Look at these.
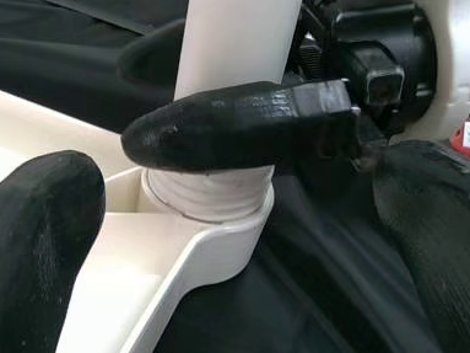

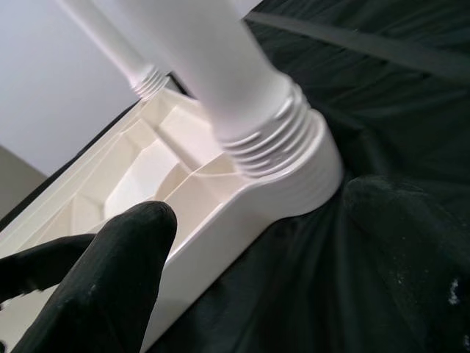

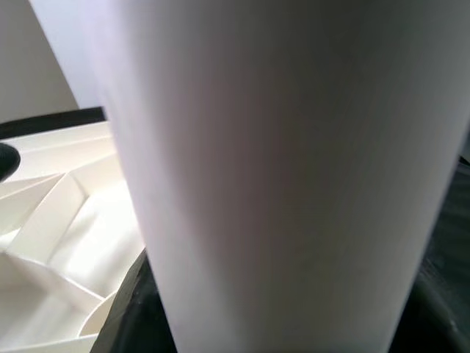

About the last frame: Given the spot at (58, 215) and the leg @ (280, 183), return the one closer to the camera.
leg @ (280, 183)
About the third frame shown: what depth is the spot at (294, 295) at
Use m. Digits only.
0.058
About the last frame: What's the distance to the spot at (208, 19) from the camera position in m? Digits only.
0.038
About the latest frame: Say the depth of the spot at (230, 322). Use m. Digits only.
0.063
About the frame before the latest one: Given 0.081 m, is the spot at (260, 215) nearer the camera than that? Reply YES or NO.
NO
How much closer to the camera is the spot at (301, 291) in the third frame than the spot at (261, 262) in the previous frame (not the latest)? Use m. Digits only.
0.117
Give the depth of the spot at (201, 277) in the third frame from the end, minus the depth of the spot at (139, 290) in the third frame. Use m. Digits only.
0.138
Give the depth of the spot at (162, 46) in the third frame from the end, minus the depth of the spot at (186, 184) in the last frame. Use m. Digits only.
0.157
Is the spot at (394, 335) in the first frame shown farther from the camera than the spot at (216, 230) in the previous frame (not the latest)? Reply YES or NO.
YES
